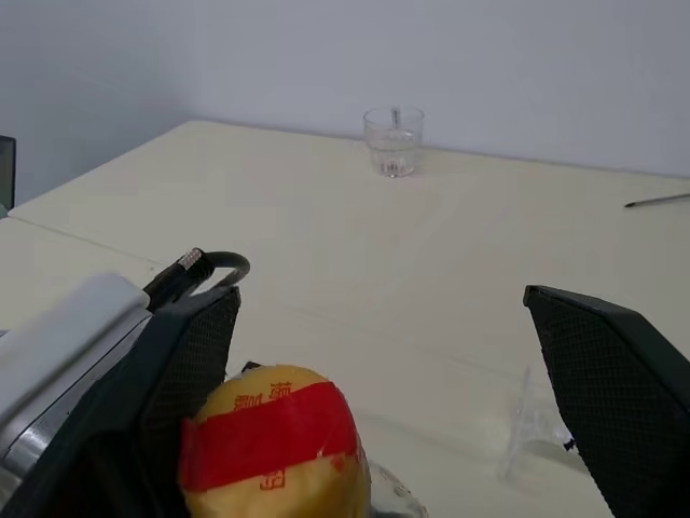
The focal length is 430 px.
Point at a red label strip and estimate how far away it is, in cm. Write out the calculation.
Position in the image: (307, 425)
Edges: (181, 456), (351, 414)
Apparent size = sqrt((351 - 181)^2 + (456 - 414)^2) = 175 px
Actual size: about 2.8 cm
Distance = focal length * actual size / apparent size = 430 * 2.8 / 175 = 6.9 cm
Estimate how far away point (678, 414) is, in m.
0.059
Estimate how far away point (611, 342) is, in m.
0.072
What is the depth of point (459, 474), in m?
0.269
